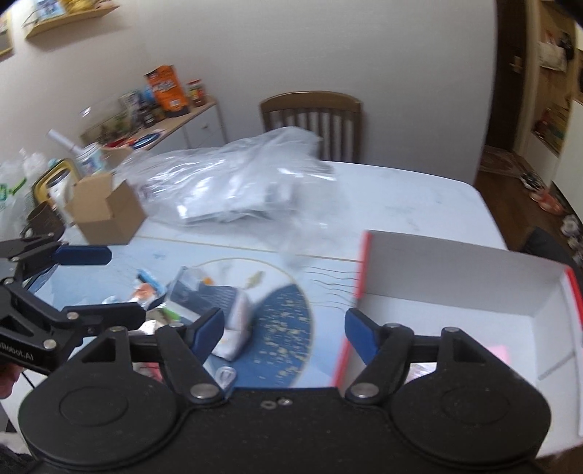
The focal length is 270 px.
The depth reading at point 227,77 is 107.9 cm.
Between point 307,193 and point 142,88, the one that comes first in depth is point 307,193.
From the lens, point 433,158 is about 109.4 cm away.
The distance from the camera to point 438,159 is 109.1 cm.
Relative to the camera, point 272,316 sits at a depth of 34.0 cm.
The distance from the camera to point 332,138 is 115.0 cm.
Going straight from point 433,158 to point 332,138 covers 49.2 cm.
